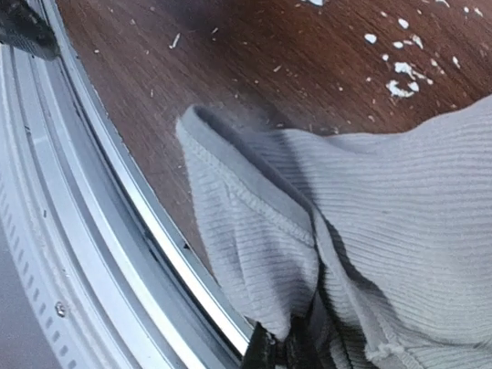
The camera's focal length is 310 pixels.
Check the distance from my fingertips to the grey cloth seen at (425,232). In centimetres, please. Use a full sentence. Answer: From the fingertips, the distance to the grey cloth comes to 5.5 centimetres.
